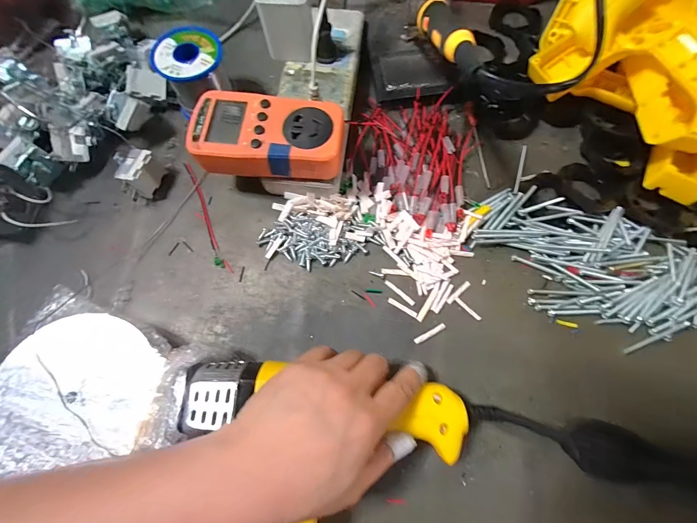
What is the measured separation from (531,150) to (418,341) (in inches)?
9.38

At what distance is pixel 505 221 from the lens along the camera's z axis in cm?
30.2

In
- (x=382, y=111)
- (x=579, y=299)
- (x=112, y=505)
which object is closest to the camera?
(x=112, y=505)

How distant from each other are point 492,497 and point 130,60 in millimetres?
528

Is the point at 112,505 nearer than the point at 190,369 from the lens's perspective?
Yes

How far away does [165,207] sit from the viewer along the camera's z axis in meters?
0.316

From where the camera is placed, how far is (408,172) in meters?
0.313

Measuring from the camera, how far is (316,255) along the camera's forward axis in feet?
0.964

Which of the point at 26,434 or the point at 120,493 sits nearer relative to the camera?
the point at 120,493

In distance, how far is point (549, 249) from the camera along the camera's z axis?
29.3 cm

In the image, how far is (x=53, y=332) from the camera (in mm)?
233

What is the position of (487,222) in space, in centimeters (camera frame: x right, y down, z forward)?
(13.3, -3.7, 30.2)

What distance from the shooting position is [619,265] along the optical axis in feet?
0.929

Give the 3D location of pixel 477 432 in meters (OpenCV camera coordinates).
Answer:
(0.103, 0.136, 0.251)

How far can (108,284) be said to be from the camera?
28.9cm

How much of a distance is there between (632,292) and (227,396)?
348mm

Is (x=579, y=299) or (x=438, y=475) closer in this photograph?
(x=438, y=475)

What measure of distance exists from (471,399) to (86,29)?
537 mm

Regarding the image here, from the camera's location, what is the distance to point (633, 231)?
29.8 centimetres

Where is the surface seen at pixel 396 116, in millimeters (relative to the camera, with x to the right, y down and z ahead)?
(52, -157, 342)

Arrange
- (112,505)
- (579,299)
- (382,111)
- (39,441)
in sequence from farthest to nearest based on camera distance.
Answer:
(382,111) → (579,299) → (39,441) → (112,505)

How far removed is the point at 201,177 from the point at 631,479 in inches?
17.83

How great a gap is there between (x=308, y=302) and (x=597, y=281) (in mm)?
260
